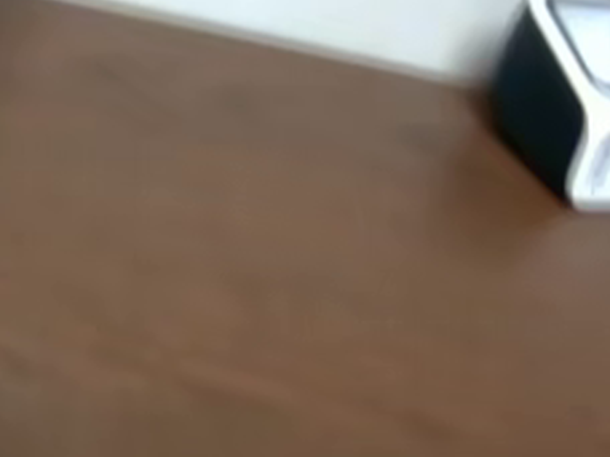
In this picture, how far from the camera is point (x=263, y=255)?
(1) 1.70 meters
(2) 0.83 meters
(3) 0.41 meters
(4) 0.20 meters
(3) 0.41 meters
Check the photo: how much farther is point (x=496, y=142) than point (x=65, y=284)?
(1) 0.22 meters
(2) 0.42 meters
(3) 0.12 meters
(1) 0.22 meters
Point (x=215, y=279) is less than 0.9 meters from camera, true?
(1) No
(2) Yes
(2) Yes
